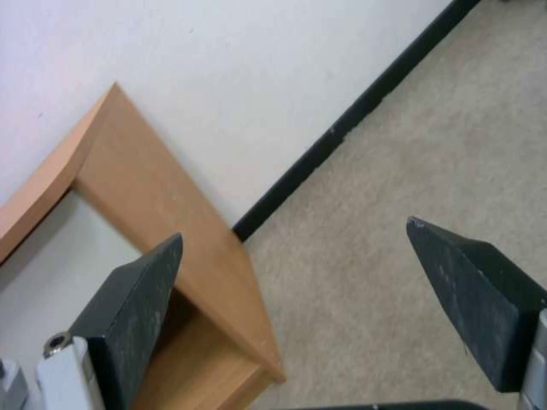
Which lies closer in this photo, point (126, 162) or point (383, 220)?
point (126, 162)

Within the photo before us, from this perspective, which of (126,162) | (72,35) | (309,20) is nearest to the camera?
(126,162)

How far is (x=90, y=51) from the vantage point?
21.26 inches

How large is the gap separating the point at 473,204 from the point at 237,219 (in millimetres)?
559

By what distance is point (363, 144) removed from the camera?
0.75 metres

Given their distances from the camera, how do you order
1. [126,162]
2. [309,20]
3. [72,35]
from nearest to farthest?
[126,162]
[72,35]
[309,20]

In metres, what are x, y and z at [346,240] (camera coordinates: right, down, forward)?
(0.162, 0.056, 0.620)

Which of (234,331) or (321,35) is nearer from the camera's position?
(234,331)

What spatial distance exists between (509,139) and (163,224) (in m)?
0.64

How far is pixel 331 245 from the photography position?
2.095ft

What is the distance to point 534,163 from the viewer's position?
1.578 feet

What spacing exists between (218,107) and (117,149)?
306 mm

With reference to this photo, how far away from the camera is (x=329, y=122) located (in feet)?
2.63

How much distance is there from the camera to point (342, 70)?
75.4 centimetres

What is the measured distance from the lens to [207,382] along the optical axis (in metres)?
0.55

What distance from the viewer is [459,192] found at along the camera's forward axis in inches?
20.87

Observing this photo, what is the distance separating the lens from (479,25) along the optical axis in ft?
2.39

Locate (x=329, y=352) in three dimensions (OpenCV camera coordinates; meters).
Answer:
(0.103, 0.201, 0.512)

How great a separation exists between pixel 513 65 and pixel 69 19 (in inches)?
36.04

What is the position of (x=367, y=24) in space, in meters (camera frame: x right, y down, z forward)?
(0.245, -0.361, 0.727)

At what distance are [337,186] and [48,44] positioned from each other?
652mm

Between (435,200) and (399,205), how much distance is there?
0.07 metres

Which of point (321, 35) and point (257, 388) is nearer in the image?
point (257, 388)
